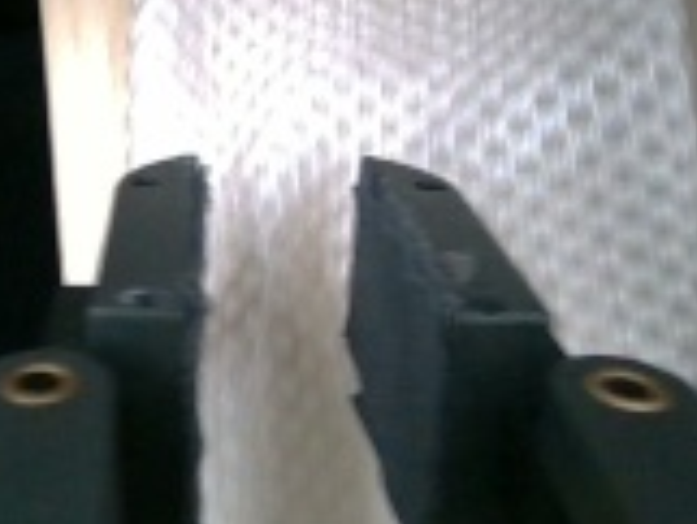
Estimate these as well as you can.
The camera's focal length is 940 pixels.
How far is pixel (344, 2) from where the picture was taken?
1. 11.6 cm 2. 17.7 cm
1
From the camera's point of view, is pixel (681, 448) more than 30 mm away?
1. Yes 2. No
1
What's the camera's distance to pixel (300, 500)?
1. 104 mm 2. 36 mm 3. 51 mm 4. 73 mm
1
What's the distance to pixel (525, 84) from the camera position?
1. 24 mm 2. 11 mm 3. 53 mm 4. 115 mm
4
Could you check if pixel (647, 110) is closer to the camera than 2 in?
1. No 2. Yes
1
